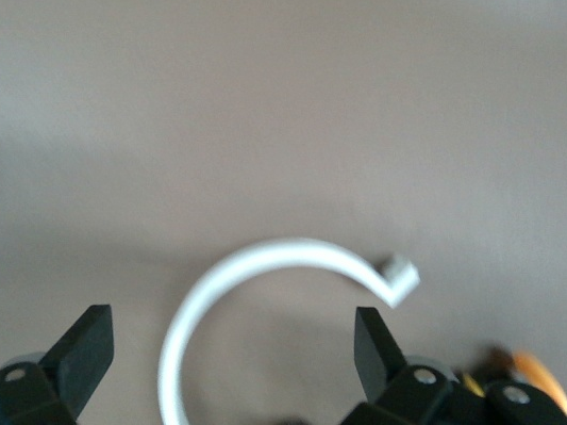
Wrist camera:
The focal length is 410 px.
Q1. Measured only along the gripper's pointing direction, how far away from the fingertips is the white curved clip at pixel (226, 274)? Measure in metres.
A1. 0.074 m

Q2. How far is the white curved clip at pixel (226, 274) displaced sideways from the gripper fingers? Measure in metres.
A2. left: 0.009 m

